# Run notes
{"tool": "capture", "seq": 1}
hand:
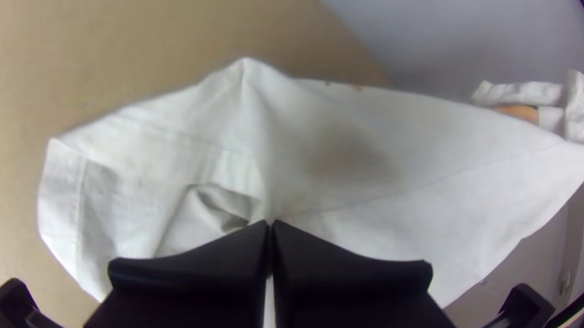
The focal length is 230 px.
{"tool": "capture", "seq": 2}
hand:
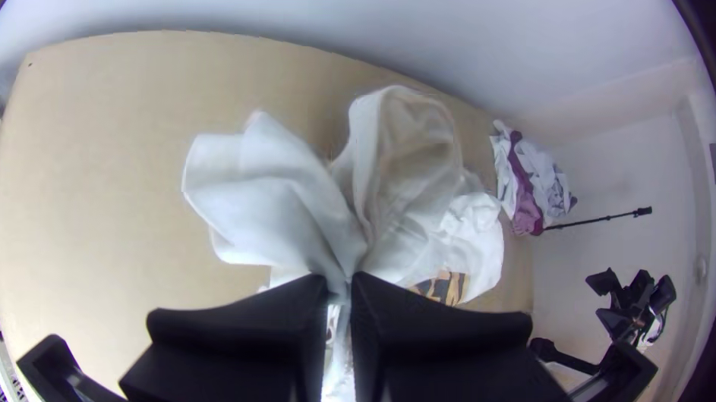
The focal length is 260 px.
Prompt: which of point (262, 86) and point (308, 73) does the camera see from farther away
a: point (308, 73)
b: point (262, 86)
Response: a

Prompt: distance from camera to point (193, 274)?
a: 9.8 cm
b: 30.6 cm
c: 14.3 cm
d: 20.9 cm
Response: d

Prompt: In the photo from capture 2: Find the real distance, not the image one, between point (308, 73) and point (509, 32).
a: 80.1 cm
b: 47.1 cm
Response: b

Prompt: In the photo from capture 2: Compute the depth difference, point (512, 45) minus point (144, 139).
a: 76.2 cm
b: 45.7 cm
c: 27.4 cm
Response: c

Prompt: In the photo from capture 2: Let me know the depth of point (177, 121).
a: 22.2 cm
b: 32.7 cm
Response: a

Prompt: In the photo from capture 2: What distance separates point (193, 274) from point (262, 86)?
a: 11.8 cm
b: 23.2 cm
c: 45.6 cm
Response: b

